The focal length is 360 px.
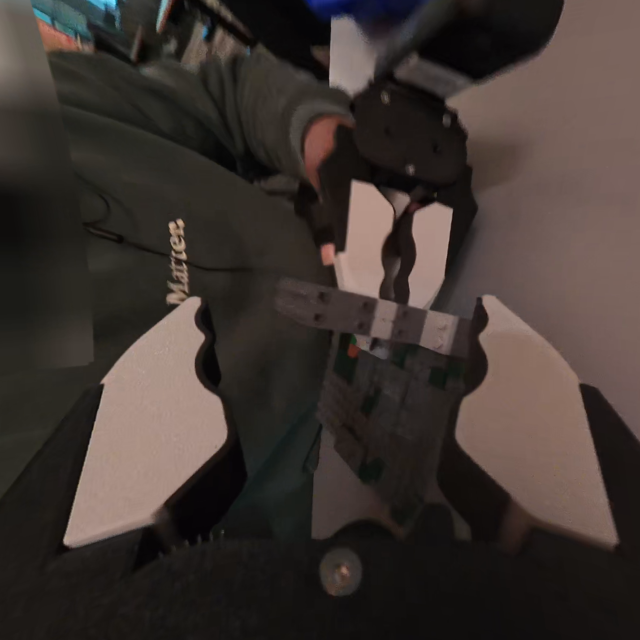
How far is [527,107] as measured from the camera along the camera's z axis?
0.24m

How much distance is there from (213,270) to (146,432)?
257mm

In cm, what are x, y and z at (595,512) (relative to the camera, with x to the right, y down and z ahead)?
(4.6, 3.2, 5.8)

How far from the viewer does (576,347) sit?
189 mm

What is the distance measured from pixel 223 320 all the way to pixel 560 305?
0.810 ft

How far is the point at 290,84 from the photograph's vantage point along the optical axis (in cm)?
34.0

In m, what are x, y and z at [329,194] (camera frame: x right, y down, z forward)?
(0.006, -0.068, 0.194)

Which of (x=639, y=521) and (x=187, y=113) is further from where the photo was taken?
(x=187, y=113)

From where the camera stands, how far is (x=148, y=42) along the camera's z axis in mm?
3942

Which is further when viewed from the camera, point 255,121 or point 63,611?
point 255,121

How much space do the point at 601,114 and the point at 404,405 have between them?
20.6 cm

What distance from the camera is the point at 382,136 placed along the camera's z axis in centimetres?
20.0

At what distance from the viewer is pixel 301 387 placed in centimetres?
32.8

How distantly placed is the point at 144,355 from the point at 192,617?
65 millimetres

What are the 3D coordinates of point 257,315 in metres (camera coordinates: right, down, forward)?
(-0.054, -0.005, 0.325)

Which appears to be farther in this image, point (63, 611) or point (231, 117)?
point (231, 117)

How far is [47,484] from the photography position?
68 mm

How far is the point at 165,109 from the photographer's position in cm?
36.3

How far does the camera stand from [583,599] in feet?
0.16

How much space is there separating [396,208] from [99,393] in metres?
0.19

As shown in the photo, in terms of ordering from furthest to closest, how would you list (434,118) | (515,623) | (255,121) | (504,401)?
(255,121), (434,118), (504,401), (515,623)

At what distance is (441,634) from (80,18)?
600.1cm

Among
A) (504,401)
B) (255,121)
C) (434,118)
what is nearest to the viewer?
(504,401)
